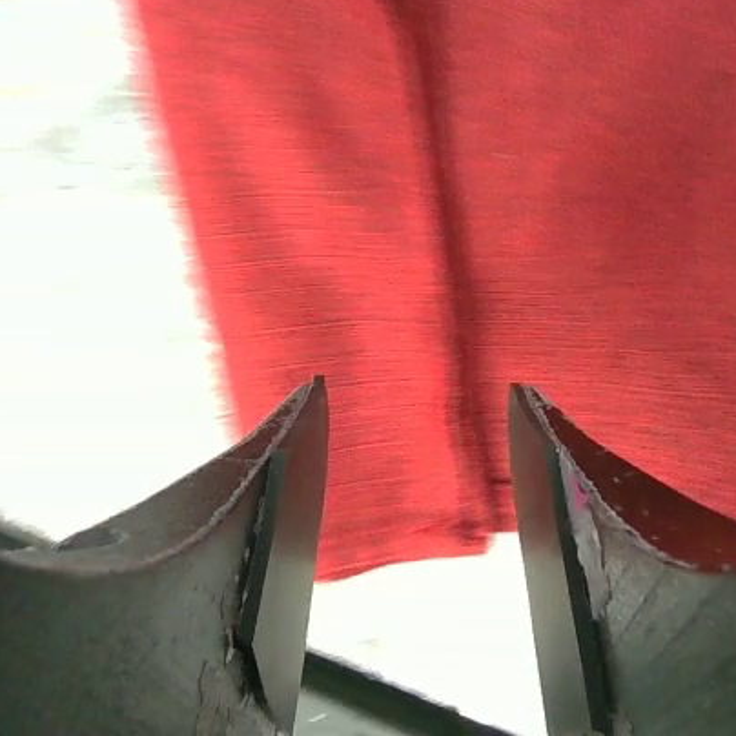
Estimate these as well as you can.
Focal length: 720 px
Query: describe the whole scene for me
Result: a red cloth with a fold or crease running down it lies on a bright, washed-out white surface. two scuffed grey gripper jaws reach in from the bottom, open over the lower part of the cloth. a dark edge crosses the bottom of the view, with a greyish area past it.
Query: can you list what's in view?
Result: a piece of red cloth, a bright white surface under it, and two worn grey gripper jaws.
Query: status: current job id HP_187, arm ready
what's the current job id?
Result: HP_187
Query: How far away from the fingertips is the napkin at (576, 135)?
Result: 2.8 inches.
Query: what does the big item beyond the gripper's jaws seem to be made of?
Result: some kind of woven fabric
